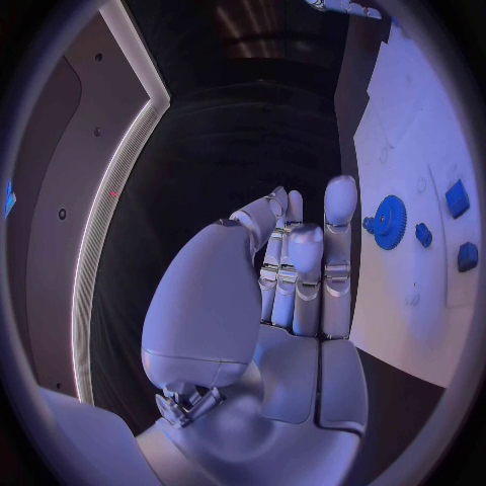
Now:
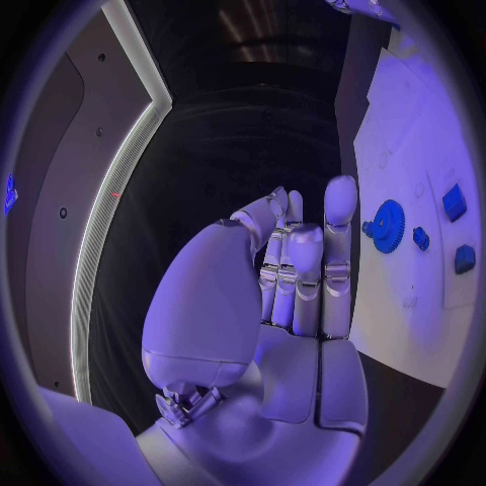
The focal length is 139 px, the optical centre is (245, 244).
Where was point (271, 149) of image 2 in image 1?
[271, 145]
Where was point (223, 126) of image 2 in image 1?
[221, 123]
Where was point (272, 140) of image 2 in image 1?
[272, 136]
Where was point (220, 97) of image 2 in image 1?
[218, 94]
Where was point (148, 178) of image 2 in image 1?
[147, 177]
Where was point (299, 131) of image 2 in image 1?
[298, 127]
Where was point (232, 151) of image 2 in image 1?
[231, 148]
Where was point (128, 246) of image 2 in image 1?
[127, 245]
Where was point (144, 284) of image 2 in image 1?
[144, 283]
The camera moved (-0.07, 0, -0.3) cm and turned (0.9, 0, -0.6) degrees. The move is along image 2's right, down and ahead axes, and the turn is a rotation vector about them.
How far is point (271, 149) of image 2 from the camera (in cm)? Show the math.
Match in image 1: (271, 145)
Lens distortion: too large to triangulate
Depth ≈ 74.0 cm
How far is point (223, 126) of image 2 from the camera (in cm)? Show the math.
Match in image 1: (221, 123)
Lens distortion: too large to triangulate
Depth ≈ 89.1 cm
